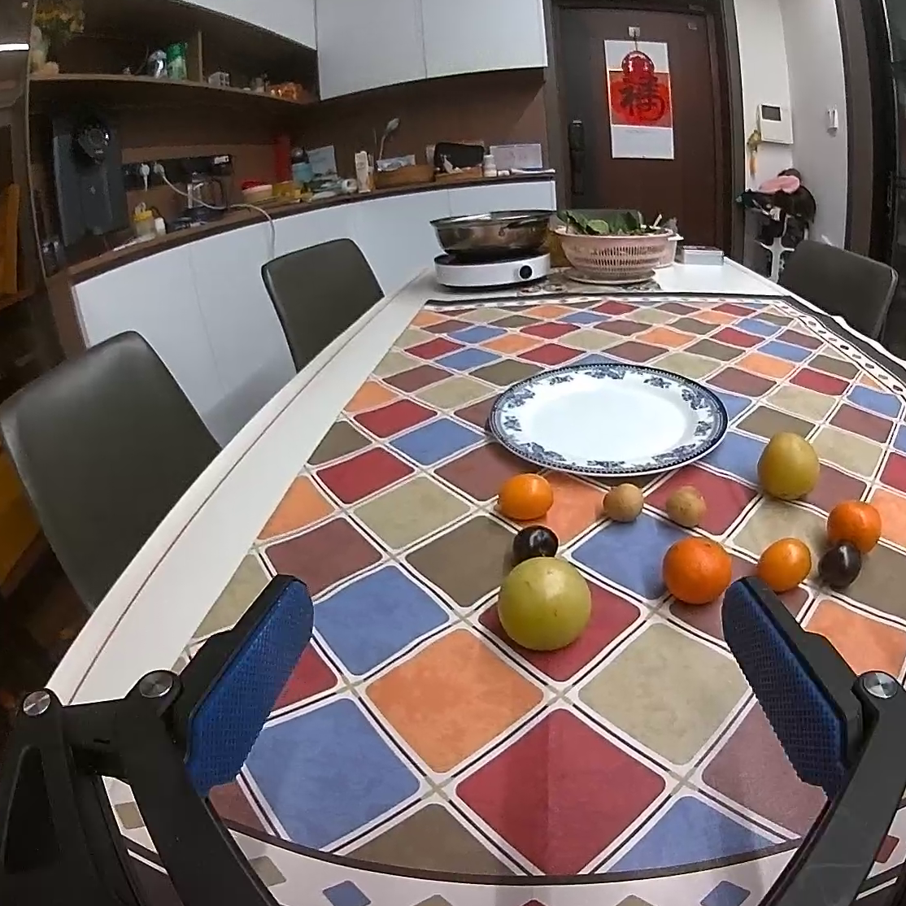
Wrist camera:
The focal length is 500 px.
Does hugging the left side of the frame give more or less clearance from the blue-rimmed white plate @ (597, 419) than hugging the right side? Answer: more
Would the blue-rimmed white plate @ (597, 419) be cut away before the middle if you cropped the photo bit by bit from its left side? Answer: no
